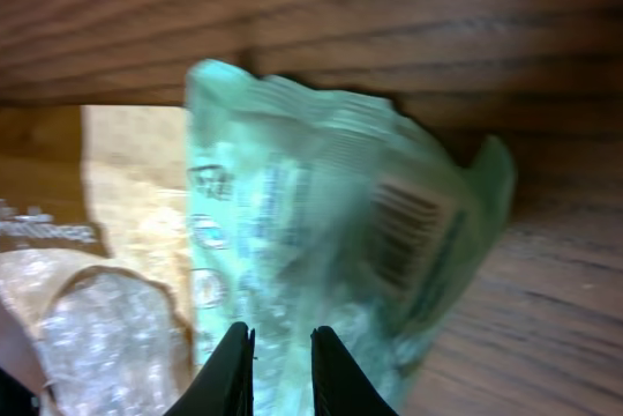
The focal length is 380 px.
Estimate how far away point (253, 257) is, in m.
0.103
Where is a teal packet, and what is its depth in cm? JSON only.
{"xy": [346, 227], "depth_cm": 9.3}
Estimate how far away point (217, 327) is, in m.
0.122
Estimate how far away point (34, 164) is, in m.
0.145
